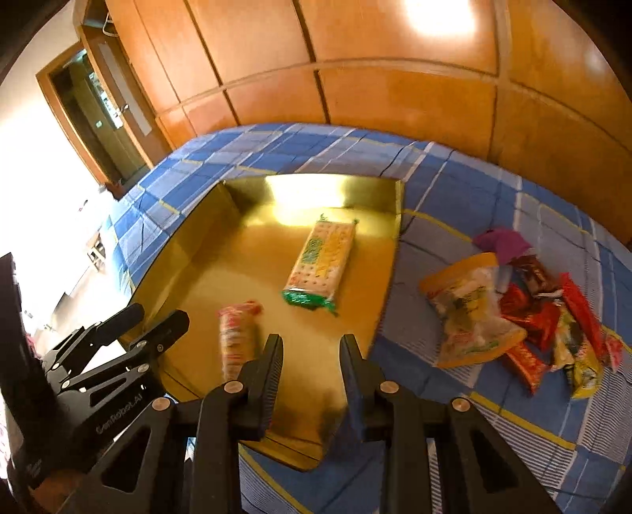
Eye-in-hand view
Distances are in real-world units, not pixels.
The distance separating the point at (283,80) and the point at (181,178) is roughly thirty-six centimetres.
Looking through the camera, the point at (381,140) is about thirty-nine centimetres away.
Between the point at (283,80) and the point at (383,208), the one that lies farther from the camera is the point at (283,80).
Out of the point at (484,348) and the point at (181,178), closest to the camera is the point at (484,348).
